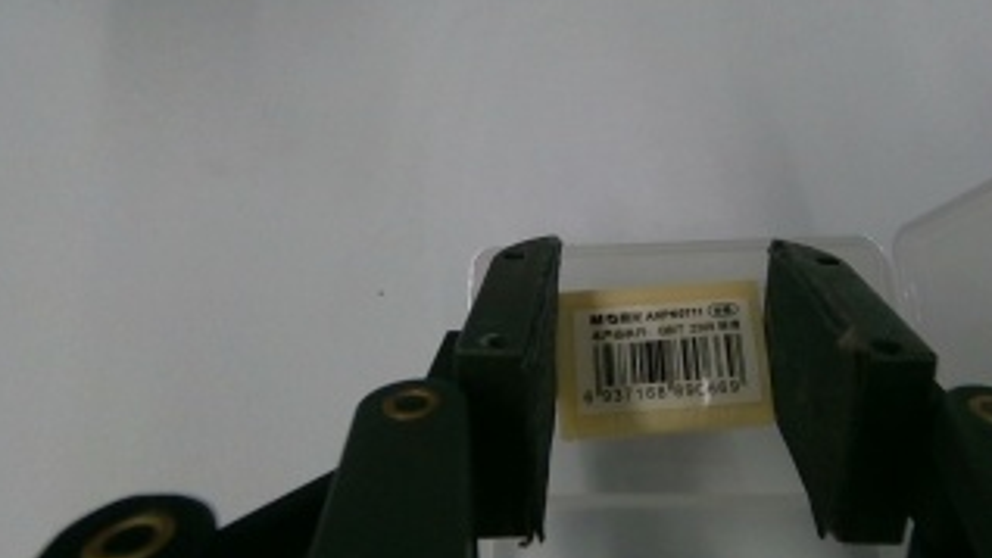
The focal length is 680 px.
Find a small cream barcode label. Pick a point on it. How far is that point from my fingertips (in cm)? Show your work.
Where the fingertips would meet: pixel (648, 282), depth ≈ 11.2 cm
Small cream barcode label: pixel (662, 344), depth ≈ 8.6 cm
Forward = object depth − fingertip depth = 8.6 − 11.2 = -2.6 cm
Right of the fingertips ≈ 0.0 cm
Down from the fingertips ≈ 0.6 cm
Distance = √(forward² + right² + down²) = √((-2.6)² + 0.0² + 0.6²) = 2.7 cm
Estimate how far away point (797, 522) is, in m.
0.119
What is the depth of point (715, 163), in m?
0.149
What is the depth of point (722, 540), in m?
0.119
